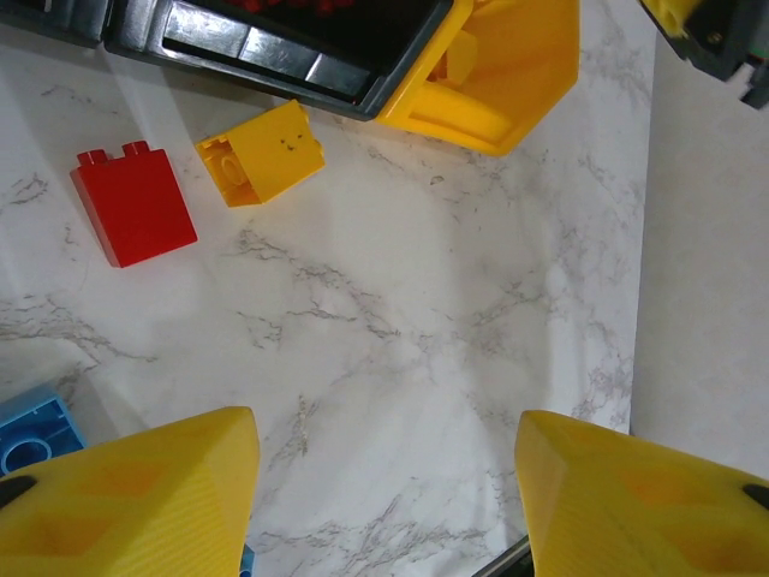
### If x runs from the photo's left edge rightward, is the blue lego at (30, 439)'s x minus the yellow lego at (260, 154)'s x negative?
Yes

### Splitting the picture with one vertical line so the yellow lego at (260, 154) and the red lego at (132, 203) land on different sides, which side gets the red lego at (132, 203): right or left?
Left

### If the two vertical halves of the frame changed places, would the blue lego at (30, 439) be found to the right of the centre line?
Yes

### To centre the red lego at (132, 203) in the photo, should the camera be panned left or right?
Left

